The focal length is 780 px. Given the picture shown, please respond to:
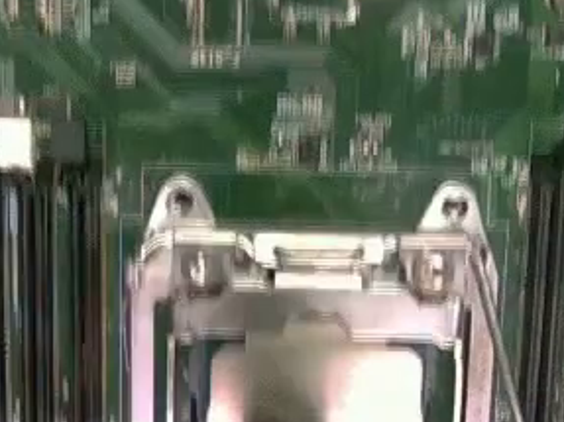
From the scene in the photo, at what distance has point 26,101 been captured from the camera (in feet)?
0.513

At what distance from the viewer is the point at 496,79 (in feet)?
0.527

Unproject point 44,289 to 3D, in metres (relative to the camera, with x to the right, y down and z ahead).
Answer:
(-0.050, 0.016, 0.161)

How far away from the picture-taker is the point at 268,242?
15.8 cm

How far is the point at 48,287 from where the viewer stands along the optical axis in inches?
6.32

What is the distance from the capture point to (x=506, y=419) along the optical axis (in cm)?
17.0

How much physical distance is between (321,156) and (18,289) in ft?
0.226

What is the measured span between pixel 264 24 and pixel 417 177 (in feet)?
0.147

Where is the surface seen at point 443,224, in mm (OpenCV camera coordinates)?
(33, 3, 163)

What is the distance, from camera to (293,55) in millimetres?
158

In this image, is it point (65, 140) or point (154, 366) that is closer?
point (65, 140)

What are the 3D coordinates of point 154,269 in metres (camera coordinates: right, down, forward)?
(-0.027, 0.012, 0.161)

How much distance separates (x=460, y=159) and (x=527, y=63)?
0.078 feet

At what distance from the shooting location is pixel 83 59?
0.511 ft

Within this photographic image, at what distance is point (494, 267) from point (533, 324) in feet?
0.049

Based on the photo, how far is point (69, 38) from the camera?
6.10 inches

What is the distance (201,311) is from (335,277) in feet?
0.092

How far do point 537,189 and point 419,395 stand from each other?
1.92 inches

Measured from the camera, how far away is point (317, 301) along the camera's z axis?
6.25 inches
